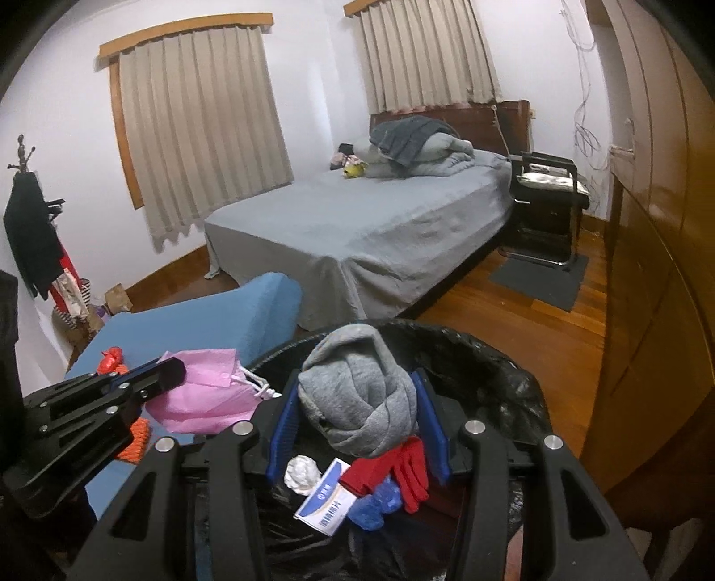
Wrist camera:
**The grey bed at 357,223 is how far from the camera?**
Approximately 90 centimetres.

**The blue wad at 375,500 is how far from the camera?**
Approximately 26 centimetres.

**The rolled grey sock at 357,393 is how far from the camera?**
Approximately 10 centimetres.

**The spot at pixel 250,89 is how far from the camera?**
Approximately 198 centimetres.

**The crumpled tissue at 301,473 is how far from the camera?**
Approximately 30 centimetres.

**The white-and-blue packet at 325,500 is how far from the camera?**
Approximately 28 centimetres.

